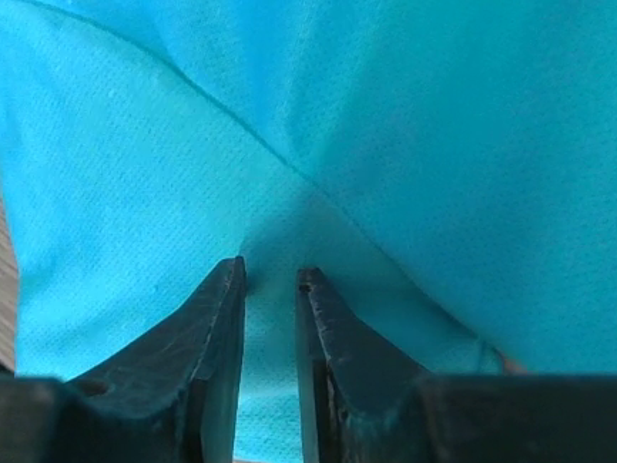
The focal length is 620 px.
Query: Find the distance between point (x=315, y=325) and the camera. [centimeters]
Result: Around 10.5 cm.
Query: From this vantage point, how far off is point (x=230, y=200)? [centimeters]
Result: Depth: 14.9 cm.
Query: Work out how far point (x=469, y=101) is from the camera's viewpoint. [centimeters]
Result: Around 12.1 cm.
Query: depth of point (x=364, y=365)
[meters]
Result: Looks like 0.088 m.
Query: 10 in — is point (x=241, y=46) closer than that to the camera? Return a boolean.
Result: True
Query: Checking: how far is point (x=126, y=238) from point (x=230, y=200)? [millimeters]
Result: About 35 mm, straight-line.
